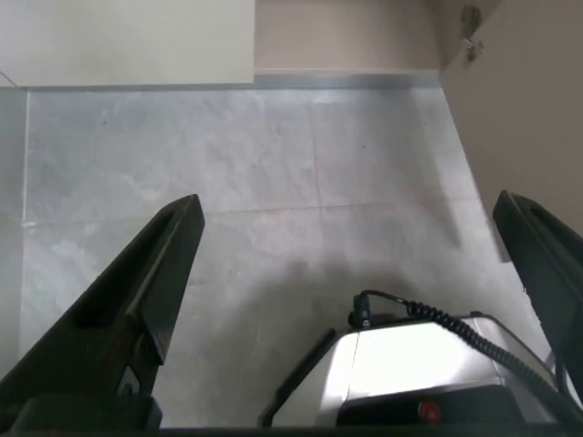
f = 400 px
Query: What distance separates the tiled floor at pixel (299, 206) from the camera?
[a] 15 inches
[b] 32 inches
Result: [b]
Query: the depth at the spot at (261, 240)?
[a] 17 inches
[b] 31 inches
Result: [b]
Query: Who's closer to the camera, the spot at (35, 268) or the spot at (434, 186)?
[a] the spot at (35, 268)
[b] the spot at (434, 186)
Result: [a]
